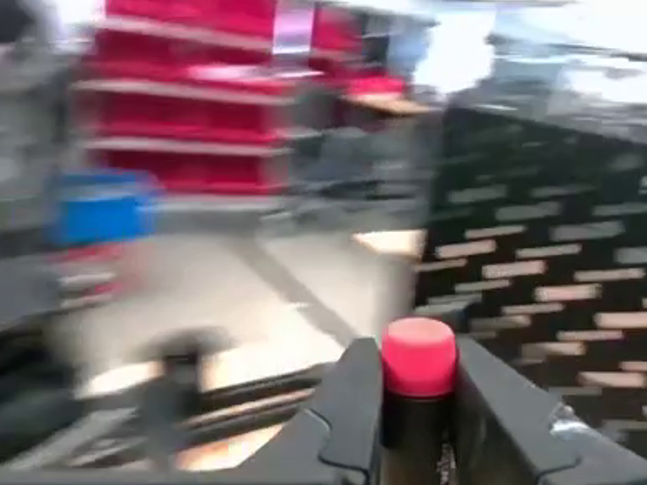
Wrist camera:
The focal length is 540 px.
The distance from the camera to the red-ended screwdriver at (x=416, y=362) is 0.3 ft.
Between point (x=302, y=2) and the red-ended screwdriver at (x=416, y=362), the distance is 12.2 ft.
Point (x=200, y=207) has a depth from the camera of 11.7 ft.
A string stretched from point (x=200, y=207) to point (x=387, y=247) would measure 7.6 ft.
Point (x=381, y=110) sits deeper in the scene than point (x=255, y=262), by 2.0 ft.
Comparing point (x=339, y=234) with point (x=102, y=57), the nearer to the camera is point (x=102, y=57).
